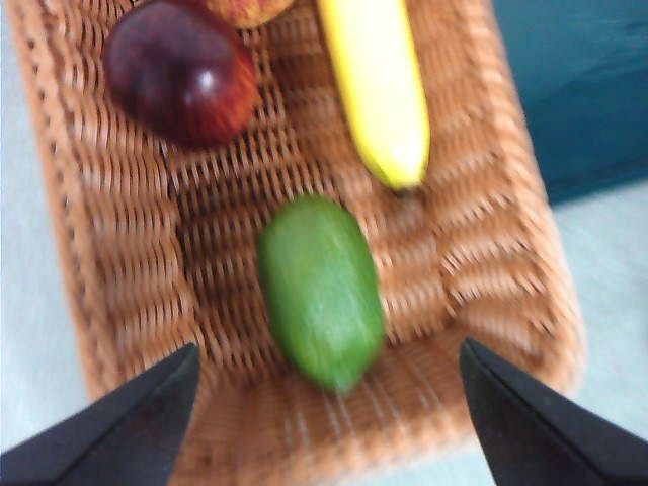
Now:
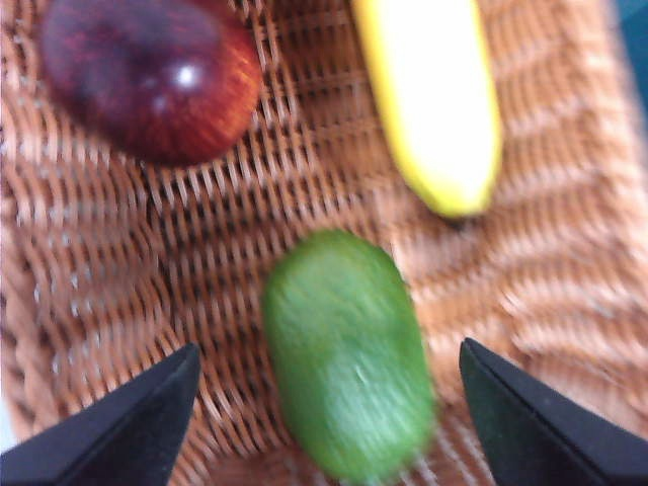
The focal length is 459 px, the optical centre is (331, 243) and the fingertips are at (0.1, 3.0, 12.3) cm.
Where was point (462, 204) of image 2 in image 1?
[405, 178]
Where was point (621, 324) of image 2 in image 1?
[518, 264]
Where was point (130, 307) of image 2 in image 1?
[154, 263]
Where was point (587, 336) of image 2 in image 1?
[497, 279]
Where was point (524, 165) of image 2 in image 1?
[449, 153]
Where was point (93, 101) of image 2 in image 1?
[143, 96]
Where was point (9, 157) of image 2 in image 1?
[77, 136]
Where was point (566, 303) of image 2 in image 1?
[483, 256]
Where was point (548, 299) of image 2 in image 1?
[471, 255]
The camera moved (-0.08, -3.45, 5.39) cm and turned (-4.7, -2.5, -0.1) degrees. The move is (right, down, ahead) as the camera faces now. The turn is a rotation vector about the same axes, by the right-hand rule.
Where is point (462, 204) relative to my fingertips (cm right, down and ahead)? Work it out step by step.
In image 1: (405, 178)
Lens distortion: small
With the camera's turn undone = (405, 178) rotated by (4.7, 2.5, 0.1) degrees = (427, 139)
Disparity in y = 139 − 204 = -65 px
Pixels from centre = 139 − 243 = -104 px
Depth = (focal length × move down − pixels from centre × move ahead) ÷ disparity = (459 × (-3.45) − (-104) × 5.39) ÷ (-65) = (-1583.55 − (-560.56)) ÷ (-65) = -1022.99 ÷ (-65) = 15.7 cm
Right of the camera = (x − centre x) × depth ÷ focal length = (462 − 331) × 15.7 ÷ 459 = 4.5 cm
Down from the camera = (y − centre y) × depth ÷ focal length = (204 − 243) × 15.7 ÷ 459 = -1.3 cm
From the fingertips = (right, down, depth) − fingertips = (4.5, -1.3, 15.7) − (0.1, 3.0, 12.3) = (4.4, -4.3, 3.4) cm
Between the fingers? no
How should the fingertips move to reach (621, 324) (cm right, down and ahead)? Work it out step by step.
In image 1: (518, 264)
Lens distortion: small
With the camera's turn undone = (518, 264) rotated by (4.7, 2.5, 0.1) degrees = (542, 227)
Disparity in y = 227 − 324 = -97 px
Pixels from centre = 227 − 243 = -16 px
Depth = (focal length × move down − pixels from centre × move ahead) ÷ disparity = (459 × (-3.45) − (-16) × 5.39) ÷ (-97) = (-1583.55 − (-86.24)) ÷ (-97) = -1497.31 ÷ (-97) = 15.4 cm
Right of the camera = (x − centre x) × depth ÷ focal length = (621 − 331) × 15.4 ÷ 459 = 9.7 cm
Down from the camera = (y − centre y) × depth ÷ focal length = (324 − 243) × 15.4 ÷ 459 = 2.7 cm
From the fingertips = (right, down, depth) − fingertips = (9.7, 2.7, 15.4) − (0.1, 3.0, 12.3) = (9.6, -0.3, 3.1) cm
Between the fingers? no
